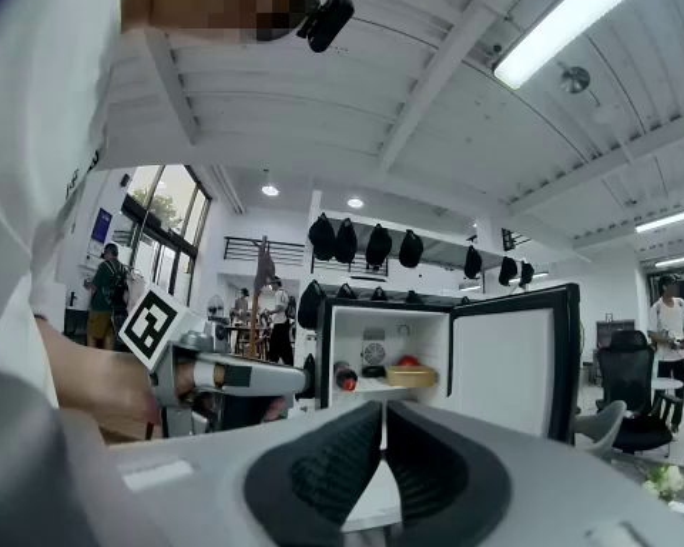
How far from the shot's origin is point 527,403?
260mm

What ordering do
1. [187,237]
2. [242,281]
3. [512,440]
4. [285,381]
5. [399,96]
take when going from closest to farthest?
[512,440]
[285,381]
[399,96]
[187,237]
[242,281]

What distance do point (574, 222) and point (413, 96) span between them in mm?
3353

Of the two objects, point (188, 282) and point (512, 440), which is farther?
point (188, 282)

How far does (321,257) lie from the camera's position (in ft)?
4.177

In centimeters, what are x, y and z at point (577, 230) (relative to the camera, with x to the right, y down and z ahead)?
(396.7, -88.9, 235.6)

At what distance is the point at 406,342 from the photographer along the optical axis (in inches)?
31.44

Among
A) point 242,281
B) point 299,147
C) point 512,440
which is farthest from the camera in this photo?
point 242,281

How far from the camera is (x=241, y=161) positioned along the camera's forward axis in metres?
1.950

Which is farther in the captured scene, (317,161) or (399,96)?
(317,161)

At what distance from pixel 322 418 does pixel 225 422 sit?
17.6 cm

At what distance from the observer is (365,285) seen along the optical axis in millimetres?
1255

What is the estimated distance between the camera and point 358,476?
0.075m

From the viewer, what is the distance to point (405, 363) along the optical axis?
723 millimetres

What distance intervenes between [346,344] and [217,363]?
621mm

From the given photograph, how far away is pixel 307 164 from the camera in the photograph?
204.5 centimetres

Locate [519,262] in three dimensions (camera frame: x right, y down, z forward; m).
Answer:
(1.585, -0.132, 1.545)

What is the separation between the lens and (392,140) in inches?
66.31

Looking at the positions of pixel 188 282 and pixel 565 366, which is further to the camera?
pixel 188 282

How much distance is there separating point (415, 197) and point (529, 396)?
237.5cm

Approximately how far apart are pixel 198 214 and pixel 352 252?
584.7cm

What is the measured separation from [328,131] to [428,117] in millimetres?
904

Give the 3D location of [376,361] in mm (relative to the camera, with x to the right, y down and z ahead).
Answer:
(124, 329, 757)
